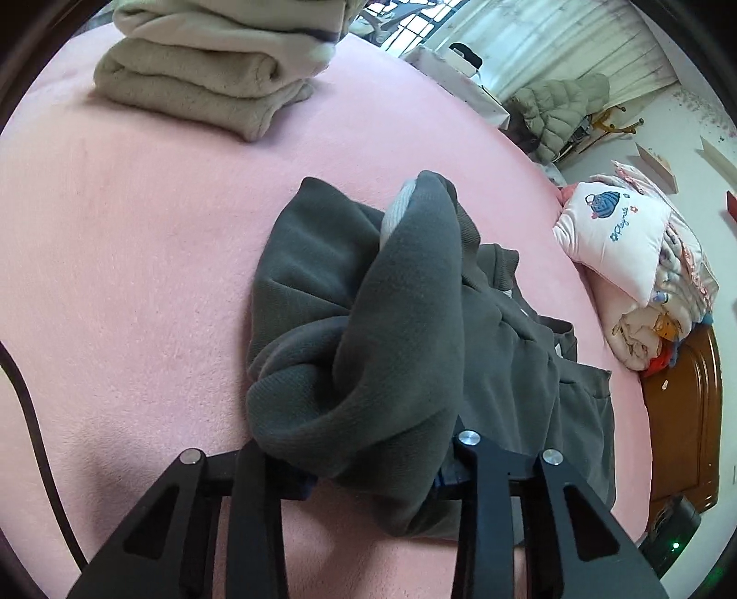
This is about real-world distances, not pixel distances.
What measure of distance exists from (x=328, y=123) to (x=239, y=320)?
0.252 meters

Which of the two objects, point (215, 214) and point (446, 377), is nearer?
point (446, 377)

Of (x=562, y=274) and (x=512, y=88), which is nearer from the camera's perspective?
(x=562, y=274)

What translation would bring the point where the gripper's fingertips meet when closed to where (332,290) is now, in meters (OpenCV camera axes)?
(-0.017, -0.045, 0.009)

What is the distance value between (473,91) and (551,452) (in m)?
1.718

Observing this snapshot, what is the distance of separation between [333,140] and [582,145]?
231.1cm

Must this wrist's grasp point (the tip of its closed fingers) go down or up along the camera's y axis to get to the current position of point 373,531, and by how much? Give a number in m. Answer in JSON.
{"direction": "down", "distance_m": 0.082}

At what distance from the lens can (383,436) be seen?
0.224ft

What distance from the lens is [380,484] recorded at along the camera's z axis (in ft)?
0.229

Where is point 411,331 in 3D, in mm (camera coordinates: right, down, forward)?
(11, 5, 71)

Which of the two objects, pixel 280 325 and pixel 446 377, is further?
pixel 280 325

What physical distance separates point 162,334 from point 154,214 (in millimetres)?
76

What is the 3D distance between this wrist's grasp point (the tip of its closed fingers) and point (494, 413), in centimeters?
8.6

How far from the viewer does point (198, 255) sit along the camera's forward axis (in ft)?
0.439

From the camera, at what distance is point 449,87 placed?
44.53 inches

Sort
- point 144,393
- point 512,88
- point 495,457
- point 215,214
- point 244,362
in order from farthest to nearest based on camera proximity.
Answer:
point 512,88 > point 215,214 > point 244,362 > point 144,393 > point 495,457

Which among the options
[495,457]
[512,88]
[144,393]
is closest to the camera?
[495,457]

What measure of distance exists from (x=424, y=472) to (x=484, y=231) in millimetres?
347

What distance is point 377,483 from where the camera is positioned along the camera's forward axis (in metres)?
0.070

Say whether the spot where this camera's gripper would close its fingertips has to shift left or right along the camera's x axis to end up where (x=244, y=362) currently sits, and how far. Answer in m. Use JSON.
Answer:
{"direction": "left", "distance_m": 0.058}

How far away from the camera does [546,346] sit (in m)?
0.222

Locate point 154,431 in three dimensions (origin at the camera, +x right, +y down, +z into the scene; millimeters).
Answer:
(-90, 51, 87)

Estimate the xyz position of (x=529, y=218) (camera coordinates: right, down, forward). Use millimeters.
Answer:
(376, -216, 557)

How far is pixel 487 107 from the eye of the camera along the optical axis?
117.8cm

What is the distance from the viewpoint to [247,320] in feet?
0.441

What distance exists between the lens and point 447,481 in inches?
2.65

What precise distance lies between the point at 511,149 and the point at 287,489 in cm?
134.1
